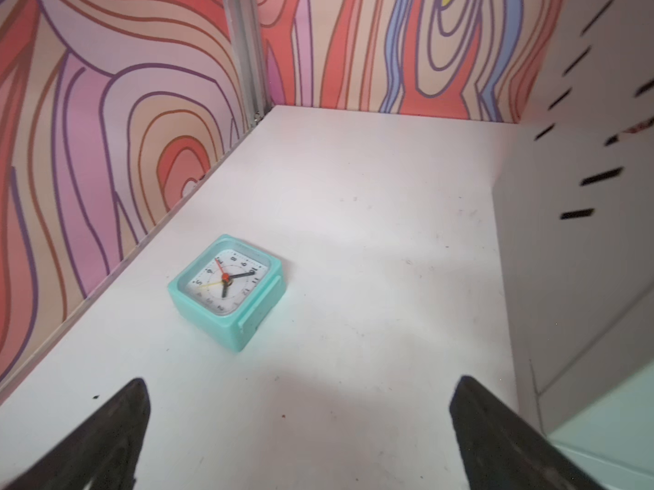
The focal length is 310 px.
TCP lateral offset to the mint-green square clock located at (227,292) - Left 4.7 centimeters.
fingertip plane to the mint-green square clock located at (227,292) - 10.5 centimeters.
